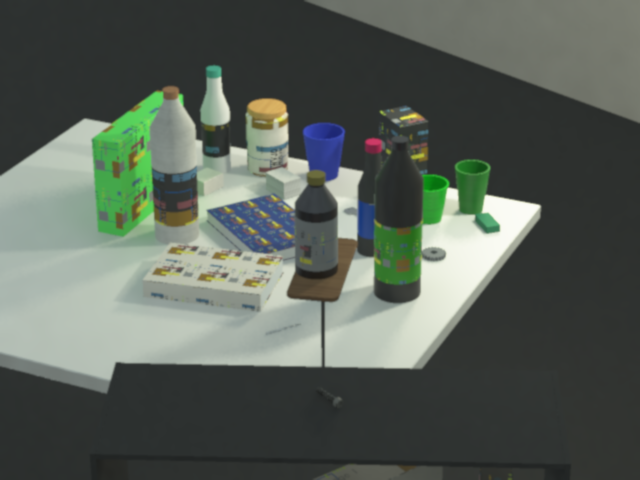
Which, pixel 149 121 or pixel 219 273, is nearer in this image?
pixel 219 273

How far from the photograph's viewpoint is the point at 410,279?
10.442 feet

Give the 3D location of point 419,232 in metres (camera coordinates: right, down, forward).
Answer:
(0.181, -0.014, 3.155)

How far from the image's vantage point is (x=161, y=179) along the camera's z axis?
335.1cm

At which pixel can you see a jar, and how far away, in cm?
(266, 136), 363.7 cm

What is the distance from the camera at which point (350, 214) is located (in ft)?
11.559

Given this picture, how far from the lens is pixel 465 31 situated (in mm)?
6482

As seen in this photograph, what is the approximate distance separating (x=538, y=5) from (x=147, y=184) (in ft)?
9.805

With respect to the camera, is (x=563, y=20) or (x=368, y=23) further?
(x=368, y=23)

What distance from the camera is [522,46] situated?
6.289 metres

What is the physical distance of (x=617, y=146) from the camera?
5813mm

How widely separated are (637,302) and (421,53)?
6.545 feet

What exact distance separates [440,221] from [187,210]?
0.514 m

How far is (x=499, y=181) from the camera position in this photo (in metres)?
5.573

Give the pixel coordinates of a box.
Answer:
(125,169)

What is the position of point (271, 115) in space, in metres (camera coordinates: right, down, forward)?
(-0.101, -0.259, 3.620)

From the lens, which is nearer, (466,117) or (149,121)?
(149,121)

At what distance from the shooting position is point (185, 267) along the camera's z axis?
325.1 cm

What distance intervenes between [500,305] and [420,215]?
1.757 meters
